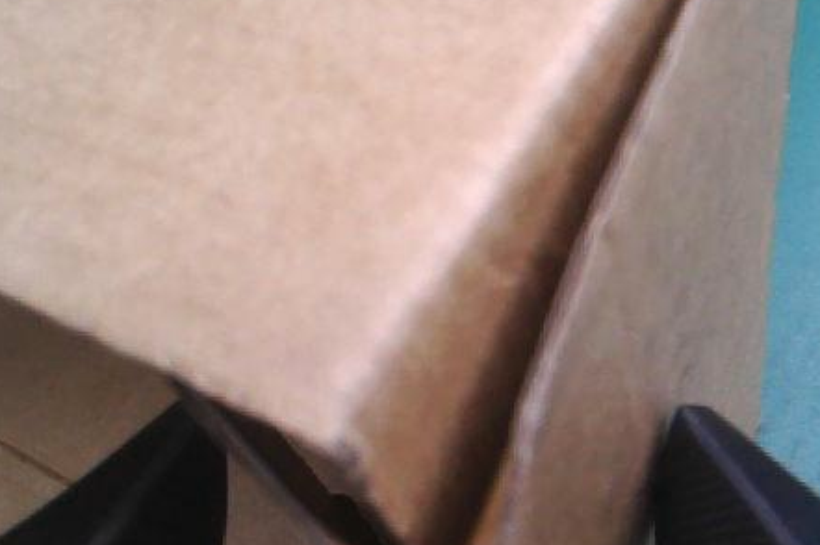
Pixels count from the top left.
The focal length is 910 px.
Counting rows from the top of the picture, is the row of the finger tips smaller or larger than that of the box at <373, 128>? Larger.
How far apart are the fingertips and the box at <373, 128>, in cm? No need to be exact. About 7 centimetres.
